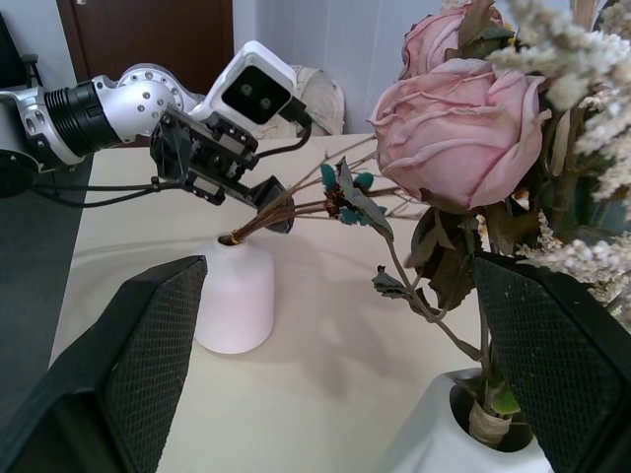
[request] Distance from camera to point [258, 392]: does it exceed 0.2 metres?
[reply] yep
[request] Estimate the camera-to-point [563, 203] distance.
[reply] It's 0.101 metres away.
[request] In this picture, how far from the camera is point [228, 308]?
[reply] I'd estimate 0.316 metres.
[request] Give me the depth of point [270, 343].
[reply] Maybe 0.374 metres.
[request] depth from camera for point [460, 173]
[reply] Looks like 0.104 metres.
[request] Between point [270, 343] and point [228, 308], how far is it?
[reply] Looks like 0.078 metres.
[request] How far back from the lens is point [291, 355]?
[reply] Maybe 0.365 metres.
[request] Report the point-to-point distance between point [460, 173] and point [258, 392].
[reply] Roughly 0.284 metres in a straight line.
